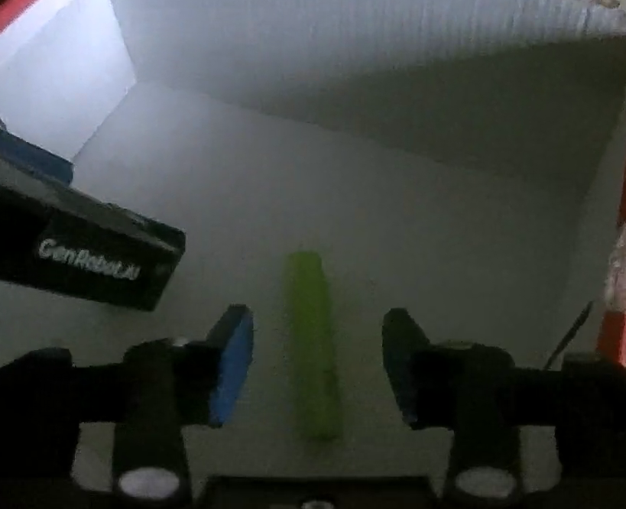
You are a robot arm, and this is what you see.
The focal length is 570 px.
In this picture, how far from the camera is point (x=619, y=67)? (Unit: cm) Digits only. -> 19.3
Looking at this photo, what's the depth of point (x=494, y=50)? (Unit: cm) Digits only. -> 21.7
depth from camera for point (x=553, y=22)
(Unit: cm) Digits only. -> 19.4
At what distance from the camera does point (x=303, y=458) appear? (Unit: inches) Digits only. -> 8.6
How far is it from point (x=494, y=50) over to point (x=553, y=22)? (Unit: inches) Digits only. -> 1.2
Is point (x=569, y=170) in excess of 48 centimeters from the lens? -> No.
